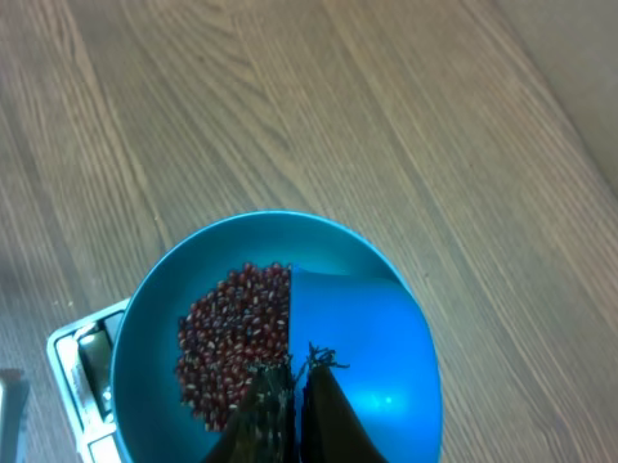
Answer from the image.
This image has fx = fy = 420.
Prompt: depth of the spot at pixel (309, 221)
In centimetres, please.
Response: 23.8 cm.

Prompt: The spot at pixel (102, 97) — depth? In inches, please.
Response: 13.5 in.

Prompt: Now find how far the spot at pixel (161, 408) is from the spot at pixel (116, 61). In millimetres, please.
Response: 282 mm.

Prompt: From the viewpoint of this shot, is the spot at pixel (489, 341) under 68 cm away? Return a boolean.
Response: True

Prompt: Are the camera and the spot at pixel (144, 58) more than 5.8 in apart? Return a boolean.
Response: True

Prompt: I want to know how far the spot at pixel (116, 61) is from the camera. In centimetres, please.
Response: 35.2 cm.

